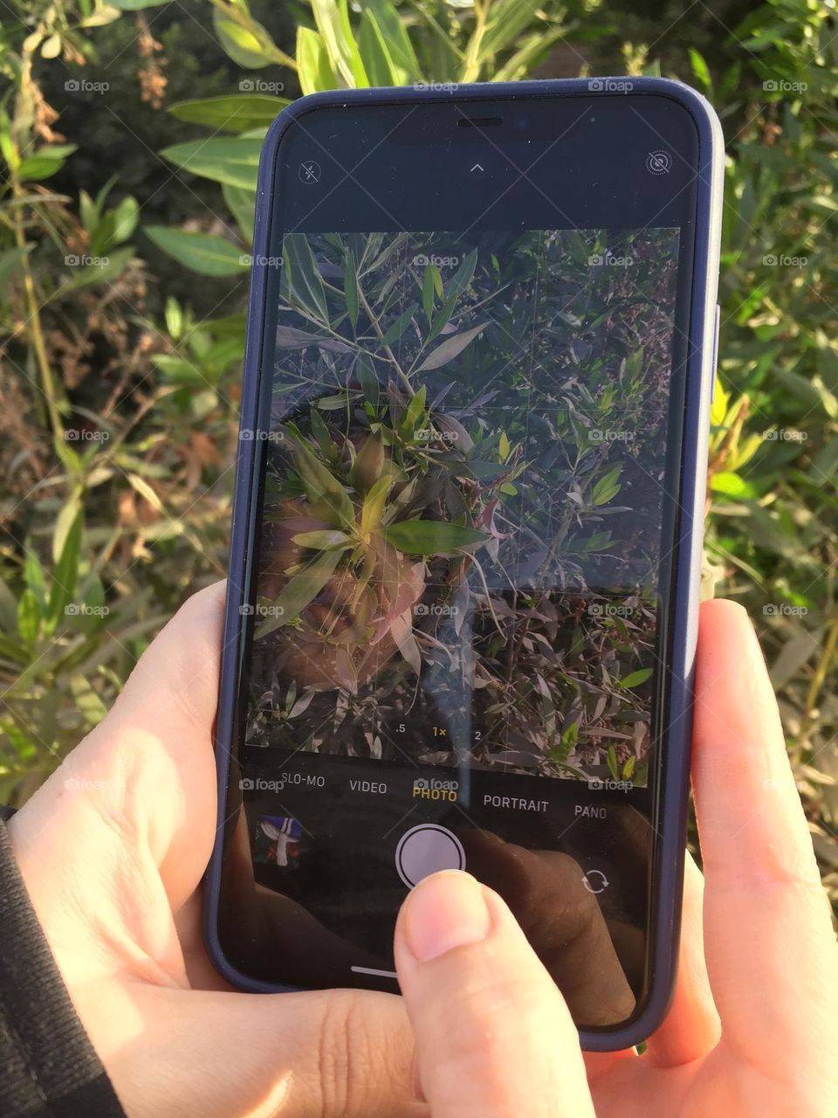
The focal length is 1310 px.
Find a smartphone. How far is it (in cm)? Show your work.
Pixel: (473, 527)
Endpoints: (392, 990), (506, 85)
Span in the image = √((506 - 392)² + (990 - 85)²) = 912 px
Physical span ≈ 14.7 cm
Depth = focal length · physical span / span in the image = 1310 · 14.7 / 912 = 21.1 cm
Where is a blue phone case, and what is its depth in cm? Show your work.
Pixel: (686, 514)
Endpoints: (505, 84), (593, 1050)
Span in the image = √((593 - 505)² + (1050 - 84)²) = 970 px
Physical span ≈ 15.3 cm
Depth = focal length · physical span / span in the image = 1310 · 15.3 / 970 = 20.7 cm
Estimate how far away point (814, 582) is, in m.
0.29
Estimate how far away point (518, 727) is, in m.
0.21
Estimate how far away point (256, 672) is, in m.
0.22
